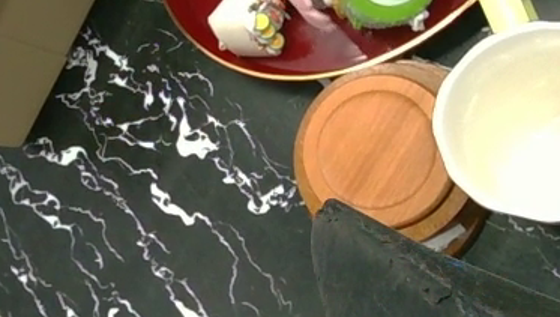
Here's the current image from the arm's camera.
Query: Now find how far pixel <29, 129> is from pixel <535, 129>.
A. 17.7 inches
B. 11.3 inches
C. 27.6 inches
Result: A
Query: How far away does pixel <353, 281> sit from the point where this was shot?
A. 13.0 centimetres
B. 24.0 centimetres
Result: A
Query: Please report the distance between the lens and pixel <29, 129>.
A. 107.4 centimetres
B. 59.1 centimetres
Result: B
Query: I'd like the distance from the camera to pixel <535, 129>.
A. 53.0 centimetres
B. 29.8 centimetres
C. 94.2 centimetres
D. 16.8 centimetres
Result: B
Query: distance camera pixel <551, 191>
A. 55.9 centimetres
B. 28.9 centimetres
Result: B
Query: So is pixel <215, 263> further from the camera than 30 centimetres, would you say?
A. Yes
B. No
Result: A
